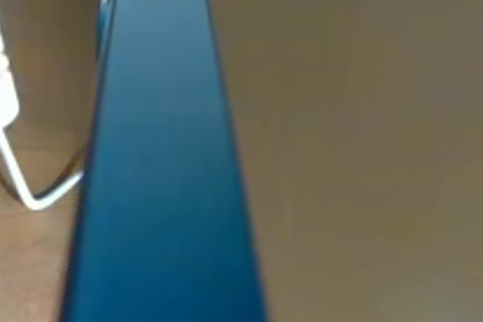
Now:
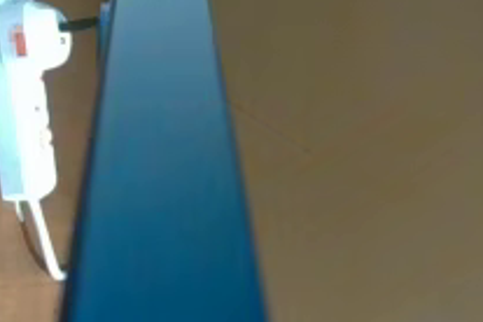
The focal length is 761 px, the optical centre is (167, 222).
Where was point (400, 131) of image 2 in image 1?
[368, 24]
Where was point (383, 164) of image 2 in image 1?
[354, 60]
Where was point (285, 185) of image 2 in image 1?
[257, 92]
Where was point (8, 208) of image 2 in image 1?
out of view
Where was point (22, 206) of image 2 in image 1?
out of view
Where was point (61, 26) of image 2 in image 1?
out of view
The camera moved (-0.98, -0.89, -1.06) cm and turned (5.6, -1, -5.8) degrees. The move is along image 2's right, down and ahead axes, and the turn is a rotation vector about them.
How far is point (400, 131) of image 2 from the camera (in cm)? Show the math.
Match in image 1: (368, 24)
Lens distortion: small
Corrected for the turn = (368, 24) rotated by (-5.6, 1, 5.8) degrees = (393, 122)
Parallax in y = 122 - 131 = -9 px, too small to triangulate
Depth ~ 90.4 cm
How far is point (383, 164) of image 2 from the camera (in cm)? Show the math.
Match in image 1: (354, 60)
Lens distortion: small
Corrected for the turn = (354, 60) rotated by (-5.6, 1, 5.8) degrees = (377, 156)
Parallax in y = 156 - 164 = -8 px, too small to triangulate
Depth ~ 91.0 cm
